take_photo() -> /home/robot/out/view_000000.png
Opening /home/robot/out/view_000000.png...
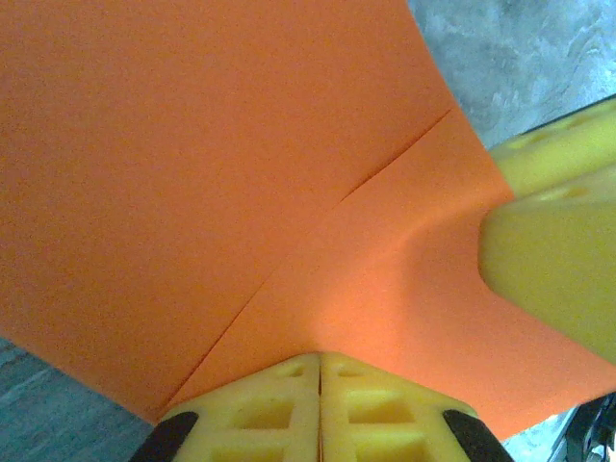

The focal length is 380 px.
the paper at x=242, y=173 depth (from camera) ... 2.8in
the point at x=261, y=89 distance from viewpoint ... 2.8in
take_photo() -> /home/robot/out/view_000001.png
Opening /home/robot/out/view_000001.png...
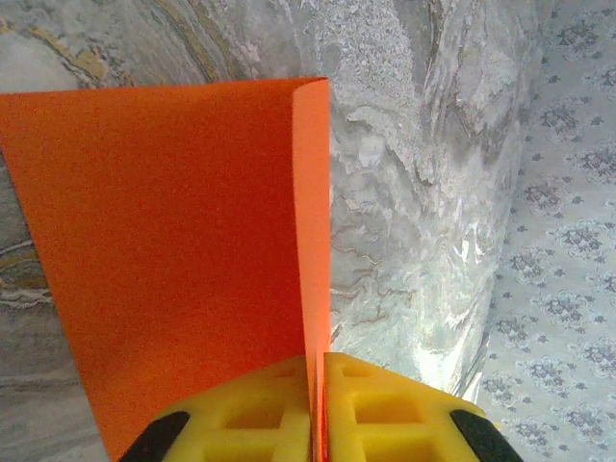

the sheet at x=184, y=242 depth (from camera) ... 3.2in
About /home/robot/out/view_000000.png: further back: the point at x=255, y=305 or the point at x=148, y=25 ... The point at x=255, y=305
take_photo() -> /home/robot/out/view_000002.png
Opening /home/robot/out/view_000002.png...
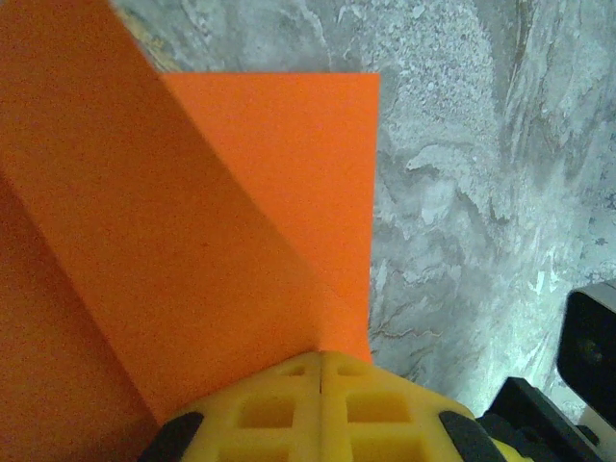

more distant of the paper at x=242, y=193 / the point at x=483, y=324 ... The point at x=483, y=324
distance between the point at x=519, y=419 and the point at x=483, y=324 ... 2.4in
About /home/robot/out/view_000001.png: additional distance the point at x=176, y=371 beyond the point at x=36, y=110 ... 1.1in
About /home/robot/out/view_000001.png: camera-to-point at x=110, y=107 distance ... 2.7in
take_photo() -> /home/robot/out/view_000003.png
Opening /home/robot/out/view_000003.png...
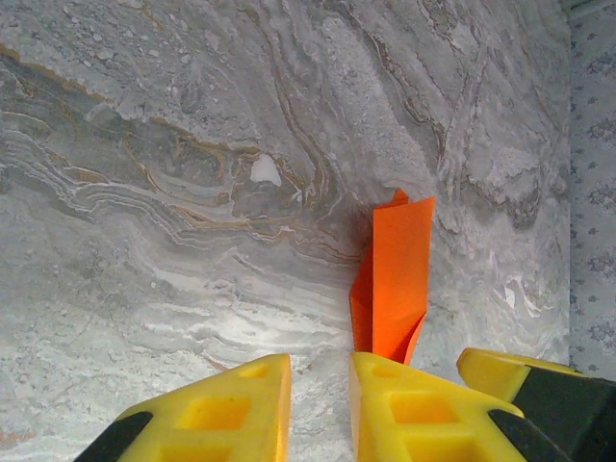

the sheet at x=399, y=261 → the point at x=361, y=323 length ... 2.1in
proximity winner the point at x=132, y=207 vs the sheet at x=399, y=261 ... The point at x=132, y=207
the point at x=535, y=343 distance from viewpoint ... 19.7in
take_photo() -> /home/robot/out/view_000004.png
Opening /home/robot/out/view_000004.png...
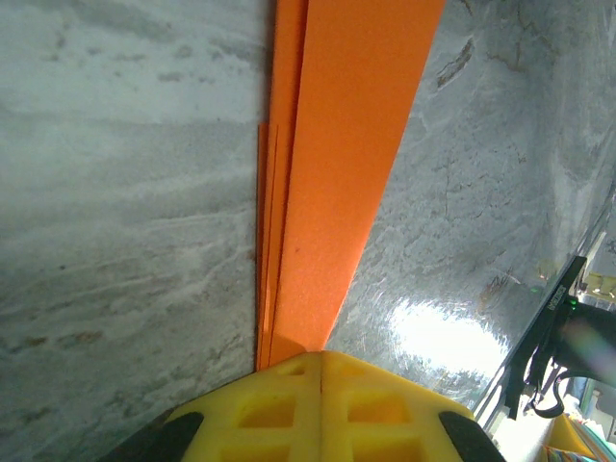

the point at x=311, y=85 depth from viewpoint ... 2.7in
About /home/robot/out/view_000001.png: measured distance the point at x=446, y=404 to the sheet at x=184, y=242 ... 2.4in
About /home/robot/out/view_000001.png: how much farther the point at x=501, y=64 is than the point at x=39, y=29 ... 10.6in
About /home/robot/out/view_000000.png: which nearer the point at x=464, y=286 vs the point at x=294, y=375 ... The point at x=294, y=375
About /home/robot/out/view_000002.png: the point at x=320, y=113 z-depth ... 2.9in
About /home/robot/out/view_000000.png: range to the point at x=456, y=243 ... 4.0in
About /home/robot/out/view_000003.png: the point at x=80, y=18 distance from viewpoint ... 6.4in
